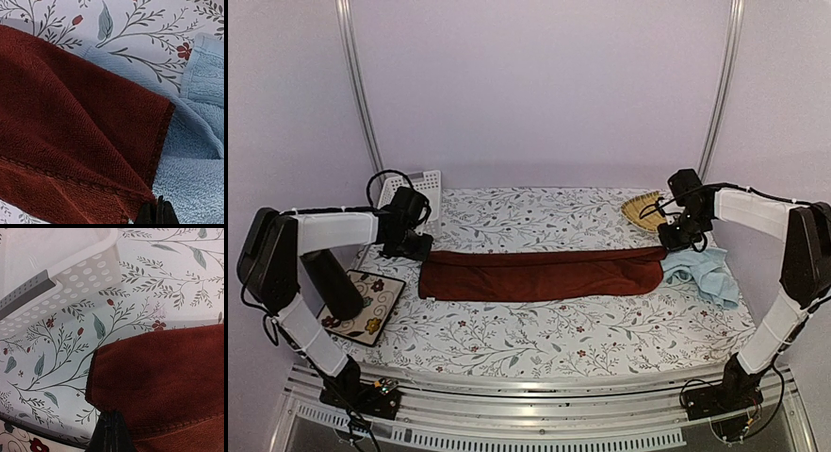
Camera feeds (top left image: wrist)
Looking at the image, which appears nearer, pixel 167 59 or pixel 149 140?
pixel 149 140

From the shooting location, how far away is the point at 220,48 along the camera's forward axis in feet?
0.535

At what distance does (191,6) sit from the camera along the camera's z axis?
17.1 centimetres

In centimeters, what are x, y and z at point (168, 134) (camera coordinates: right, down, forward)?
(4.0, 1.6, 16.6)

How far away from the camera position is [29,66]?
0.158 metres

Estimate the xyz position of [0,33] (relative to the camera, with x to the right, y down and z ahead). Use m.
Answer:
(-0.092, -0.060, 0.169)

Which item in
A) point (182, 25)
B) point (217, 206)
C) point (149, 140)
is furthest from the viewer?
point (182, 25)

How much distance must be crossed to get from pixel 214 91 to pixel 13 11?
7.26 inches

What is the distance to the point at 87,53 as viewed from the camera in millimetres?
184

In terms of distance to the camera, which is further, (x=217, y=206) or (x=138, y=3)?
(x=138, y=3)

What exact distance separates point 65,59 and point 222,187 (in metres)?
0.135

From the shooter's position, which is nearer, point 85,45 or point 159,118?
point 159,118

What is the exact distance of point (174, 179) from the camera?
5.52 inches

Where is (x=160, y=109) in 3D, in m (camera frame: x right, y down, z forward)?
(0.033, -0.002, 0.155)

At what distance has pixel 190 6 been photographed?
17.1 centimetres

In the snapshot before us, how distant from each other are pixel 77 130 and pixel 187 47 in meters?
0.107

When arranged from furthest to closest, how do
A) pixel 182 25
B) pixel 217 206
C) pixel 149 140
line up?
pixel 182 25
pixel 149 140
pixel 217 206

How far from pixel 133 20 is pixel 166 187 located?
127mm

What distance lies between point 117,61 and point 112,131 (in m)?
0.060

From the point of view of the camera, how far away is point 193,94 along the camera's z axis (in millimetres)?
170

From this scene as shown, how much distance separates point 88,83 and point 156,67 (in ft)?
0.185

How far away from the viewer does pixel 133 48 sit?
0.179 metres

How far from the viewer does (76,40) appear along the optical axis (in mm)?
184
